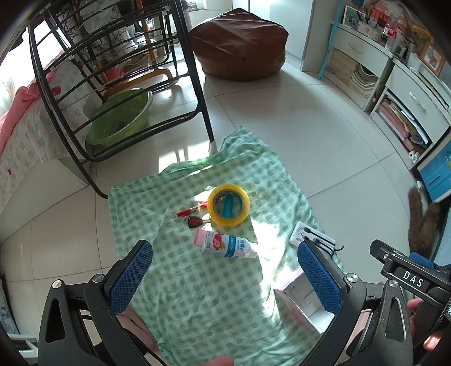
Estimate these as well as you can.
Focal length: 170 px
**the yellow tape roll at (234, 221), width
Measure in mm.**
110 mm

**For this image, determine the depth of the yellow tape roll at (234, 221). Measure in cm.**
42.7 cm

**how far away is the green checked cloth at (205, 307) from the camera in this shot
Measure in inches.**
14.5 in

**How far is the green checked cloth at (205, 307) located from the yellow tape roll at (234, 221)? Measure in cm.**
23.6 cm

